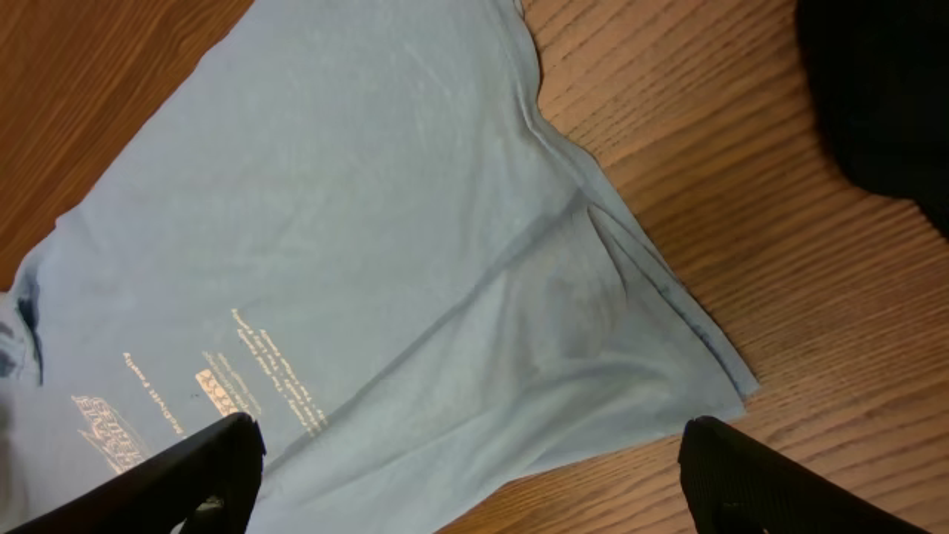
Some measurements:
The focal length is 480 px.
Within 5 centimetres, is the end effector aimed at the T-shirt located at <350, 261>?
no
Please give the horizontal and the vertical move that line up the jaws with the black garment located at <875, 42>. In centimetres, please. Round it.
right 14 centimetres / up 7 centimetres
Along the direction of approach, how far does the black garment located at <875, 42> lie ahead of the tips, in centimetres? Round it.
around 12 centimetres
Please tell me the depth of the T-shirt as seen from the camera. In centimetres, please. Round it.
around 30 centimetres
